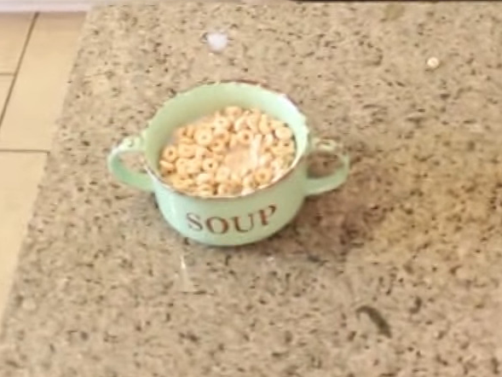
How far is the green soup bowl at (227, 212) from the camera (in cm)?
120.0
